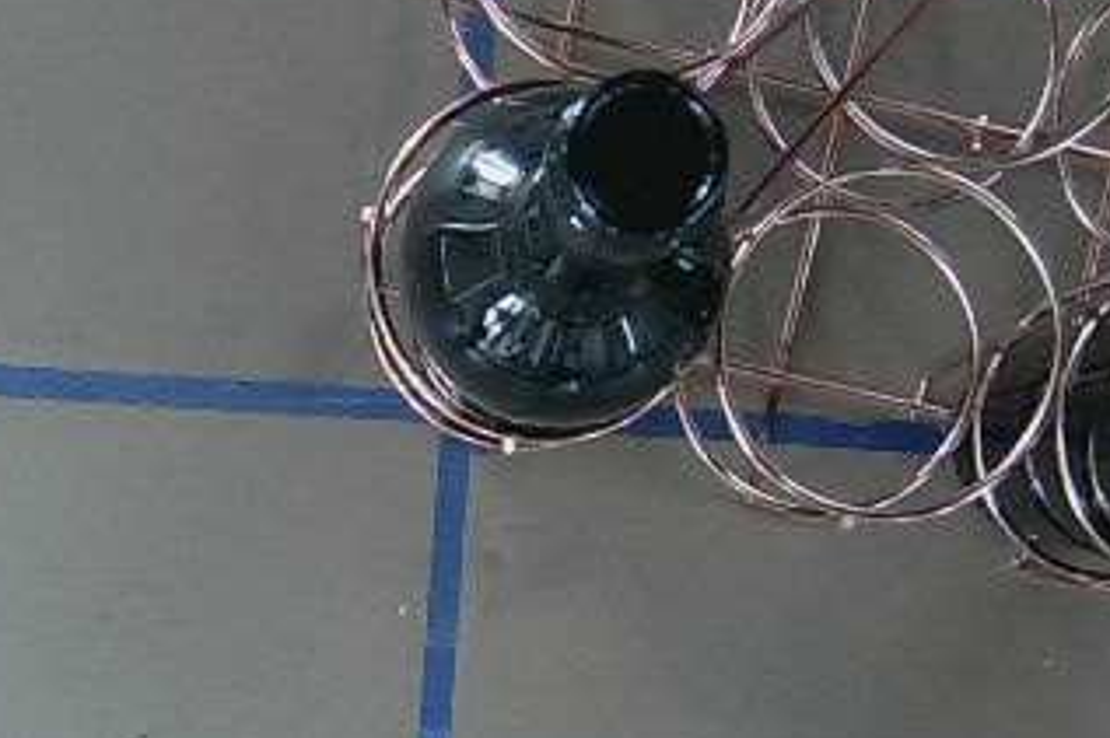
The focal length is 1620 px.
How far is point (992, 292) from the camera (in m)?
0.509
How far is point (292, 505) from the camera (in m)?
0.509
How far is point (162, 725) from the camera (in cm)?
51.4
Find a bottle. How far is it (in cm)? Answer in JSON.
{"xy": [576, 183], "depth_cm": 25.2}
